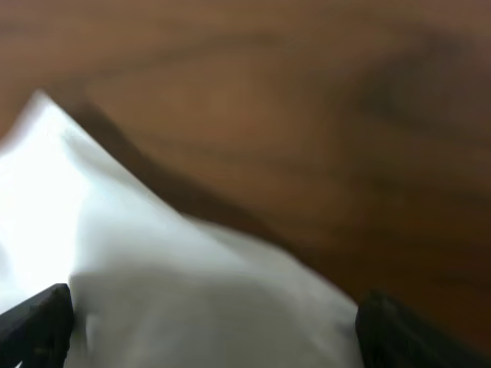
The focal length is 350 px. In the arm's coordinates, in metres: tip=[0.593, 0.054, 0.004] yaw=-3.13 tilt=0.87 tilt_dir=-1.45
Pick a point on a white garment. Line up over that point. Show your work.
White garment: at (204, 308)
Spot straight below the gripper: (217, 318)
Error right in the image ≈ -0.004 m
Error up in the image ≈ 0.003 m
Image right, in the arm's axes = (cos(yaw), sin(yaw)) = (cos(-3.13), sin(-3.13)) = (-1.000, -0.012)
Image up, in the arm's axes = (-sin(yaw), cos(yaw)) = (0.012, -1.000)
Move = error right × image right + error up × image up = -0.004 × (-1.000, -0.012) + 0.003 × (0.012, -1.000) = (0.004, -0.003) m
Target = tip + move = (0.593, 0.054) + (0.004, -0.003) = (0.597, 0.051) m
Length of the move = √(0.004² + (-0.003)²) = 0.005 m
Lined up before moving (within 0.02 m)? 0.005 < 0.02, so yes
